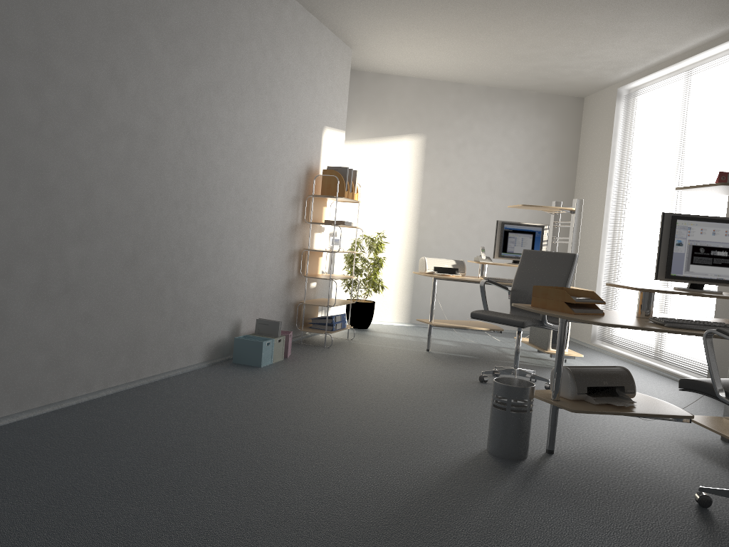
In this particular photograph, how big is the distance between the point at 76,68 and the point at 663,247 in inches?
128

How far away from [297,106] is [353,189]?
97 centimetres

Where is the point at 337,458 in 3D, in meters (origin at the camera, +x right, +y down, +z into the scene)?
(-0.12, 0.86, 2.94)

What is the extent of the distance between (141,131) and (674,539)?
11.1ft

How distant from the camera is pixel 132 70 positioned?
3620 millimetres

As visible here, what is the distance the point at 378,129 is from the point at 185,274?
3.95 metres

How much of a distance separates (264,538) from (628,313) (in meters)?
2.44

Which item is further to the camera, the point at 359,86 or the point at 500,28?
the point at 359,86

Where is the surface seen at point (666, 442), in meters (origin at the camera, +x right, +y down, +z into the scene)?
(1.75, 0.98, 3.65)

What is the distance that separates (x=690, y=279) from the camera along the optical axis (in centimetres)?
346

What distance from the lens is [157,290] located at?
4026 millimetres

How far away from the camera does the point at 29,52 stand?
117 inches

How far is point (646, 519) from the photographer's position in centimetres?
254

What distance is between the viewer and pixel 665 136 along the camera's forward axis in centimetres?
639

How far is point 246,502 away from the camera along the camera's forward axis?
2.38m

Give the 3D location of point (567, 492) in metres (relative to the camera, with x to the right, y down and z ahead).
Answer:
(0.89, 0.96, 2.75)

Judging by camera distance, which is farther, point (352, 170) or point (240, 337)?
point (352, 170)

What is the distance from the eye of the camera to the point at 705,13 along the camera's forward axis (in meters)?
4.92

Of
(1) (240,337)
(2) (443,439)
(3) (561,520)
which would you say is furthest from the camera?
(1) (240,337)

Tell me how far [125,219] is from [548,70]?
4958mm

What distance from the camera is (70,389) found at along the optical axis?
3.42 m

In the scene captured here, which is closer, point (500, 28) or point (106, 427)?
point (106, 427)

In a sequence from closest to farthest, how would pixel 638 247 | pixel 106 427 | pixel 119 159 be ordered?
1. pixel 106 427
2. pixel 119 159
3. pixel 638 247
